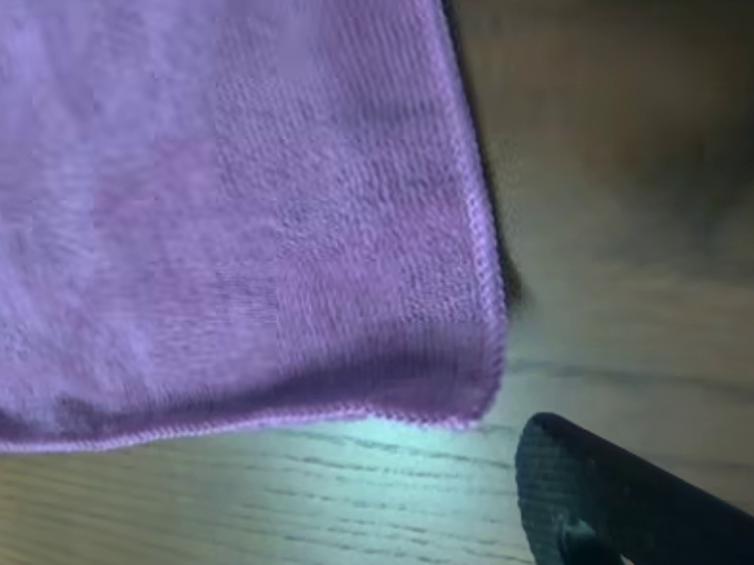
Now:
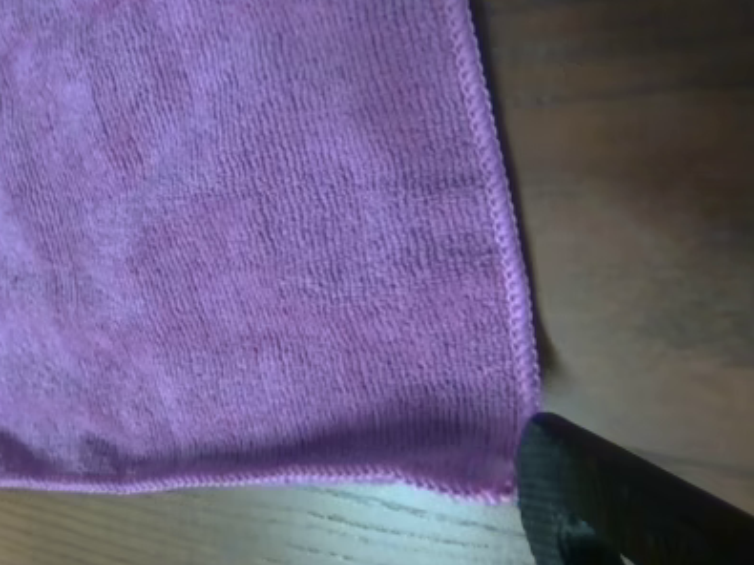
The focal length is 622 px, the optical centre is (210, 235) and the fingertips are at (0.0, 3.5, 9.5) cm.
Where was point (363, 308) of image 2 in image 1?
[329, 245]
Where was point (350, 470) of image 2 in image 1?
[321, 409]
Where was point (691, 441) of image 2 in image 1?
[652, 355]
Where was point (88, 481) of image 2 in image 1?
[65, 440]
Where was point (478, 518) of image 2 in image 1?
[448, 448]
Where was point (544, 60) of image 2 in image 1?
out of view
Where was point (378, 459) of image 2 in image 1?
[349, 395]
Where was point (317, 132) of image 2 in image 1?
[275, 68]
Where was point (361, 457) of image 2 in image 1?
[332, 395]
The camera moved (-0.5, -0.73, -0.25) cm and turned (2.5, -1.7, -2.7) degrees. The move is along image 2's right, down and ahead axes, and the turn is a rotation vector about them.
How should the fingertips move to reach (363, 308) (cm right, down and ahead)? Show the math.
In image 1: (329, 245)
Lens distortion: small
Corrected for the turn = (329, 245) rotated by (-2.5, 1.7, 2.7) degrees = (347, 278)
Parallax in y = 278 - 308 = -30 px
Pixels from centre = 278 - 235 = 43 px
Depth = (focal length · move down - pixels from centre · move ahead) / parallax = (622 · (-0.73) - 43 · (-0.25)) / (-30) = (-454.06 - (-10.75)) / (-30) = -443.31 / (-30) = 14.8 cm
Right of the camera = (x - centre x) · depth / focal length = (363 - 210) · 14.8 / 622 = 3.6 cm
Down from the camera = (y - centre y) · depth / focal length = (308 - 235) · 14.8 / 622 = 1.7 cm
From the fingertips = (right, down, depth) - fingertips = (3.6, 1.7, 14.8) - (0.0, 3.5, 9.5) = (3.6, -1.8, 5.3) cm
Is that point where the fingertips would close? no
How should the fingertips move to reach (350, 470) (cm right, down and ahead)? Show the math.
In image 1: (321, 409)
Lens distortion: small
Corrected for the turn = (321, 409) rotated by (-2.5, 1.7, 2.7) degrees = (333, 445)
Parallax in y = 445 - 470 = -25 px
Pixels from centre = 445 - 235 = 210 px
Depth = (focal length · move down - pixels from centre · move ahead) / parallax = (622 · (-0.73) - 210 · (-0.25)) / (-25) = (-454.06 - (-52.5)) / (-25) = -401.56 / (-25) = 16.1 cm
Right of the camera = (x - centre x) · depth / focal length = (350 - 210) · 16.1 / 622 = 3.6 cm
Down from the camera = (y - centre y) · depth / focal length = (470 - 235) · 16.1 / 622 = 6.1 cm
From the fingertips = (right, down, depth) - fingertips = (3.6, 6.1, 16.1) - (0.0, 3.5, 9.5) = (3.6, 2.6, 6.6) cm
Is that point where the fingertips would close? no
